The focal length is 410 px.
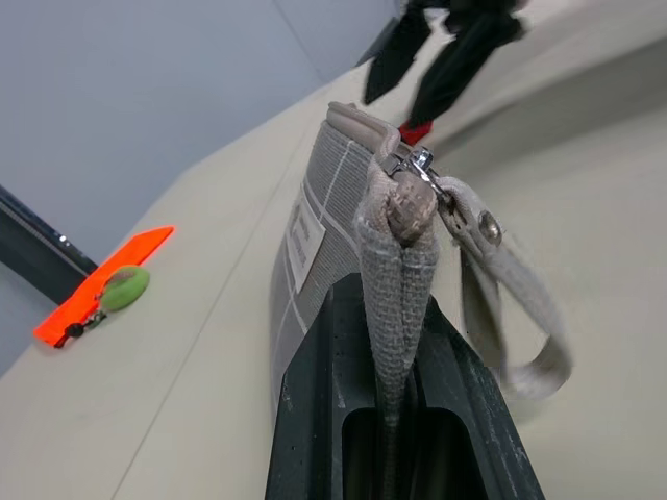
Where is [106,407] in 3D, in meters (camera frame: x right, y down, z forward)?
(-0.171, 0.118, 0.307)

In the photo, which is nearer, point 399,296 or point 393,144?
point 399,296

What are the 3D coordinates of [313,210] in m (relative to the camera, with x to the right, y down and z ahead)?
(-0.008, -0.016, 0.158)

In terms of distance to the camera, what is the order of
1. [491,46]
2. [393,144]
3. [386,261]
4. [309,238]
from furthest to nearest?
[491,46]
[309,238]
[393,144]
[386,261]

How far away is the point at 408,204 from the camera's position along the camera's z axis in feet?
0.21

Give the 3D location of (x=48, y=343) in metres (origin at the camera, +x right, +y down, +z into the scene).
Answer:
(-0.352, 0.114, 0.503)

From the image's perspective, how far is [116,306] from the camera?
454mm

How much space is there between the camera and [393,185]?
67mm

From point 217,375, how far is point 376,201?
0.732ft

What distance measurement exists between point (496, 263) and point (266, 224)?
1.067ft

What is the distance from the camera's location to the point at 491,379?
63 millimetres

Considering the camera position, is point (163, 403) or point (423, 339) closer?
point (423, 339)

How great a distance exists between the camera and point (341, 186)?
0.14 m

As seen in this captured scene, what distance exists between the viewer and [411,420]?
61 millimetres

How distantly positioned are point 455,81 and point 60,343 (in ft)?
1.66

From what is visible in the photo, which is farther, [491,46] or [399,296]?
[491,46]

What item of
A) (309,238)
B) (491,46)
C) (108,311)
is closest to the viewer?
(309,238)

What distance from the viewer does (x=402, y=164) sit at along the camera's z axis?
0.08 m

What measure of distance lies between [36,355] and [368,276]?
23.87 inches

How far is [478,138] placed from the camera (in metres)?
0.28

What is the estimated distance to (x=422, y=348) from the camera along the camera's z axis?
64mm

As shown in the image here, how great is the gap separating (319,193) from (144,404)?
0.22 m
